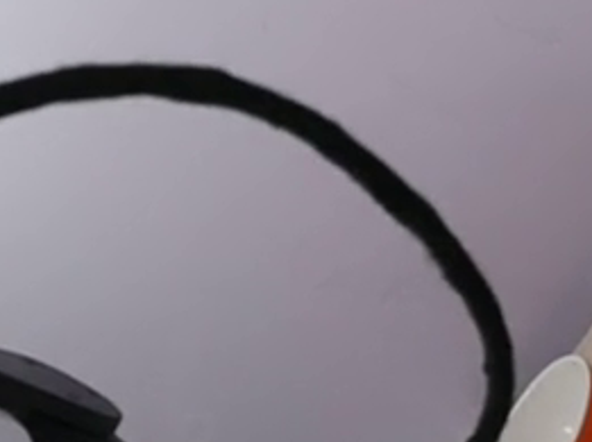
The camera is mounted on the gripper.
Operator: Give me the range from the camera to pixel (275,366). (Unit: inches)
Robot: 36.8 in.
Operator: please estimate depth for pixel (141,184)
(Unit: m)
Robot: 0.888 m.
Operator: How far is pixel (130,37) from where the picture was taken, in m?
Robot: 0.847 m.
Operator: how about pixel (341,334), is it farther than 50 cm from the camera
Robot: Yes.
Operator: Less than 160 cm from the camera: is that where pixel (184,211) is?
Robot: Yes.
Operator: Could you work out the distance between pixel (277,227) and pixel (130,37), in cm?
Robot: 18.3 cm.
